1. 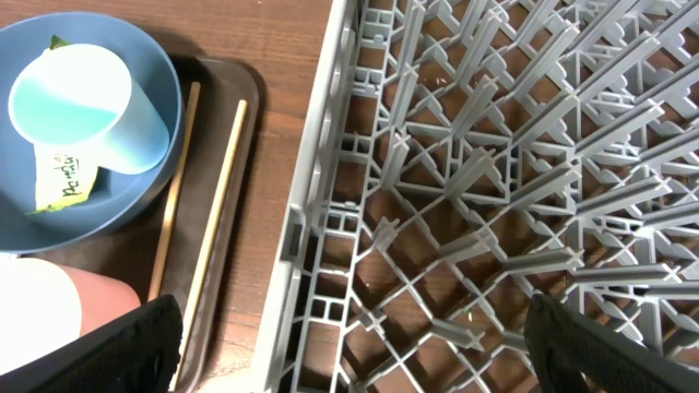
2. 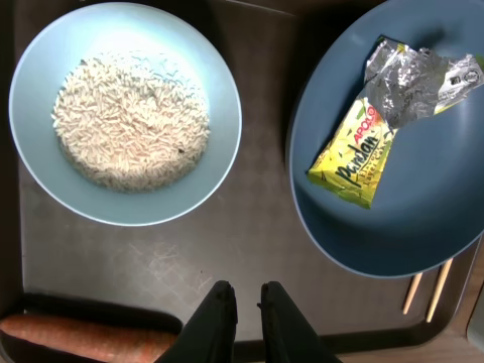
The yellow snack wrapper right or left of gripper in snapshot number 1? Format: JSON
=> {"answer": "left"}
